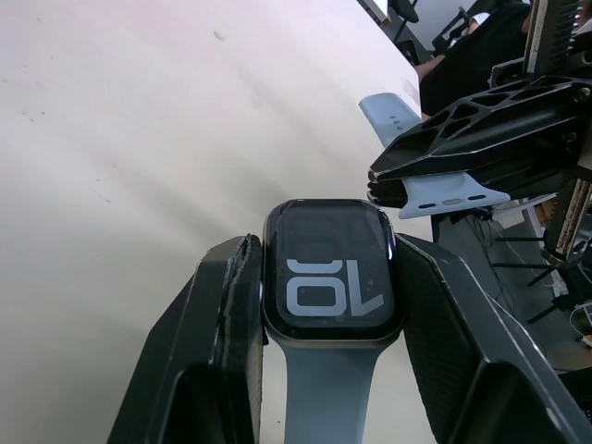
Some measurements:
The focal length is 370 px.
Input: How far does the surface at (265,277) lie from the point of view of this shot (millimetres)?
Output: ~87 millimetres
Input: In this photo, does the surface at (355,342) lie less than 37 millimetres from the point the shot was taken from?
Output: No
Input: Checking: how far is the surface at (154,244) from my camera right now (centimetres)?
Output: ~15 centimetres
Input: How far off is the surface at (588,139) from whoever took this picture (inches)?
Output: ~4 inches
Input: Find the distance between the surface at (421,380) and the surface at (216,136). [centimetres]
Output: ~17 centimetres
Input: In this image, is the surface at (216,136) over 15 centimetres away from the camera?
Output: Yes
